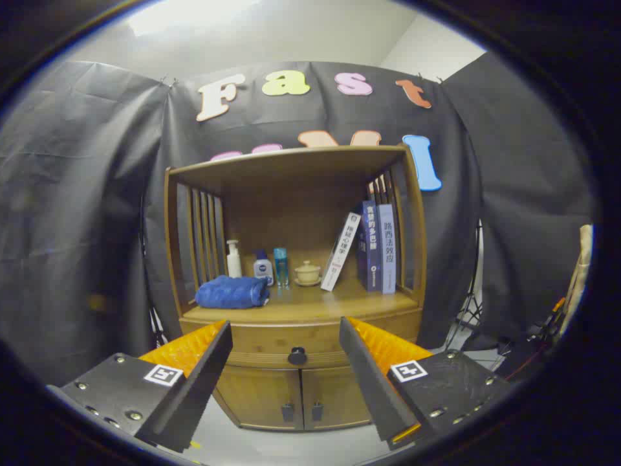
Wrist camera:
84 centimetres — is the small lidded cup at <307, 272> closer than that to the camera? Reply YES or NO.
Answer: YES
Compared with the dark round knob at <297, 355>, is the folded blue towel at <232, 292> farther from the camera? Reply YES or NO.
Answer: YES
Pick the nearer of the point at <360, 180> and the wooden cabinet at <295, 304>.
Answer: The wooden cabinet at <295, 304>
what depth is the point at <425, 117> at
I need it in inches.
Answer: 32.8 inches
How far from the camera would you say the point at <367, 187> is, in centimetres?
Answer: 73.6 centimetres
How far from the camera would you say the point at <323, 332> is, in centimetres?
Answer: 37.6 centimetres
